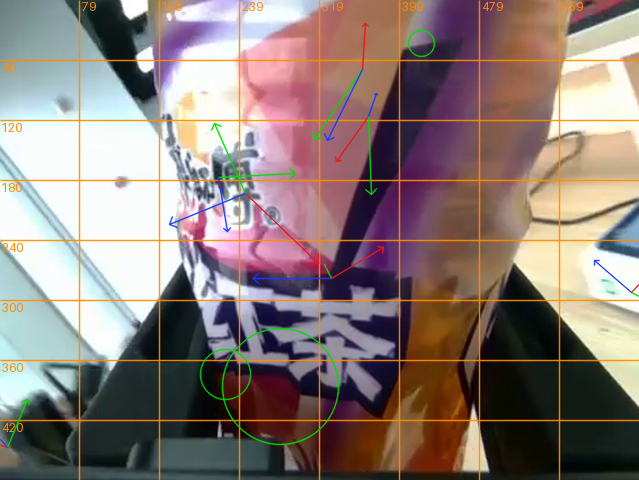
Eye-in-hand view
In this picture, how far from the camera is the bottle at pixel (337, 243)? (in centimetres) 6.2 centimetres.
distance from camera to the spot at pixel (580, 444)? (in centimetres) 6.5 centimetres.
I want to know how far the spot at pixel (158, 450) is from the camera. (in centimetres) 6.0 centimetres.
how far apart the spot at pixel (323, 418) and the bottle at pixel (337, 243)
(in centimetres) 3.2 centimetres.
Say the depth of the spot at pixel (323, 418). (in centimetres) 7.6 centimetres.
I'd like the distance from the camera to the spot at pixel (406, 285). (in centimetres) 6.6 centimetres.
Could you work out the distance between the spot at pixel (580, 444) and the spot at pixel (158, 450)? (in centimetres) 5.9 centimetres.
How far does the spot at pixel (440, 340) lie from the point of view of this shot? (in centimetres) 7.3 centimetres.
